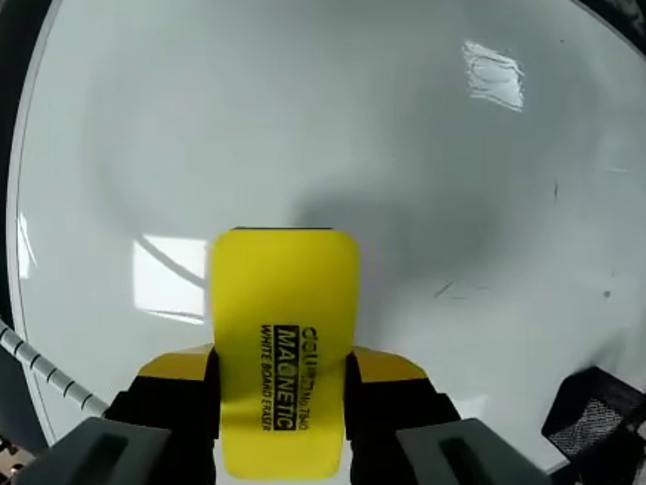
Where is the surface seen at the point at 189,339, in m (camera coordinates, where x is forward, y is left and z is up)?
(0.184, 0.085, -0.065)

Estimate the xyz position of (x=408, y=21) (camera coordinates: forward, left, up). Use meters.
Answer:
(0.176, -0.067, 0.154)

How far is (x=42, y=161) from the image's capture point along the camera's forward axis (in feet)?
0.53

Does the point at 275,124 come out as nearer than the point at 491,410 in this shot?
Yes

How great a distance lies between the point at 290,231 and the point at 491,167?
168 mm

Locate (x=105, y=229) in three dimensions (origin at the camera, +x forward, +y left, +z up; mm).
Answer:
(171, 144, 6)

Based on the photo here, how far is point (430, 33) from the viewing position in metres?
0.18

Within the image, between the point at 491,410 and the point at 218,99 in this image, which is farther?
the point at 491,410

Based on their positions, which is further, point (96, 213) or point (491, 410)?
point (491, 410)

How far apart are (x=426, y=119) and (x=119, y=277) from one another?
0.23 m

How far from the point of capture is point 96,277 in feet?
0.57

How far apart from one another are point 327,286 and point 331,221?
0.09 metres

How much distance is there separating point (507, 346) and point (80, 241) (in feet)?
1.08

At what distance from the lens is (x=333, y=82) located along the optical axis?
0.18 m

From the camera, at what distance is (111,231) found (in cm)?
17.2

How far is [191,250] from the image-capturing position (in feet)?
0.58

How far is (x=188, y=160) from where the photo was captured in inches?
6.80

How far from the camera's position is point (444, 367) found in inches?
7.94

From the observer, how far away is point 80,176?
0.543ft

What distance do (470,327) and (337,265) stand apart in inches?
6.15

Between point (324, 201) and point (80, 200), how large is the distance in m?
0.17
